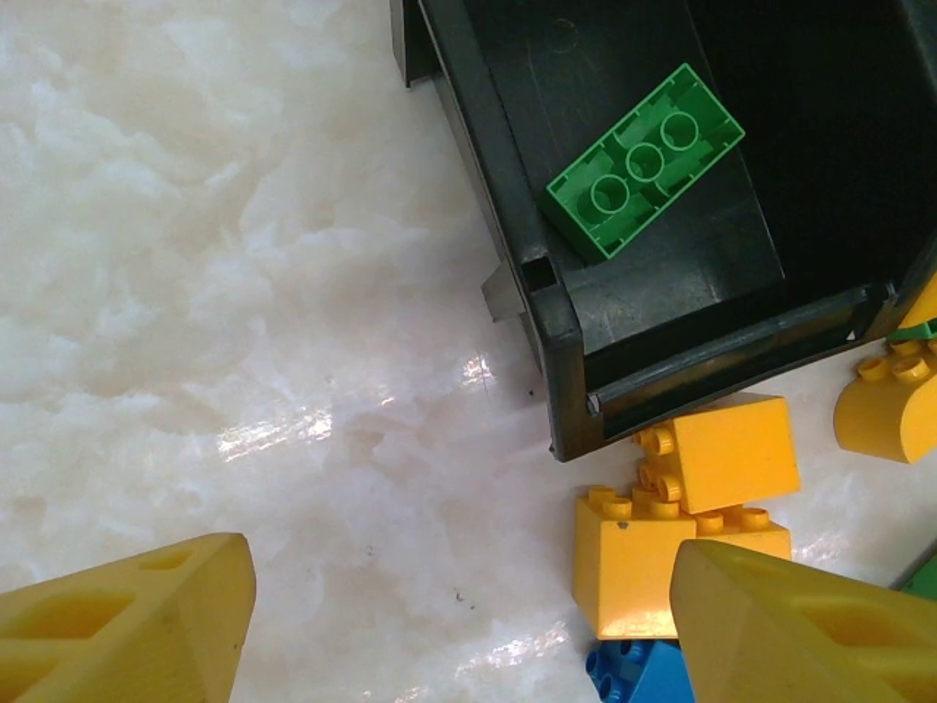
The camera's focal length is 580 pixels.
Suppose the image is a map with north at the top. Is the yellow brick located at (723,454) north of the blue brick located at (630,670)?
=> Yes.
Would it be wrong to say the yellow brick located at (723,454) is in the right half of the picture?
=> No.
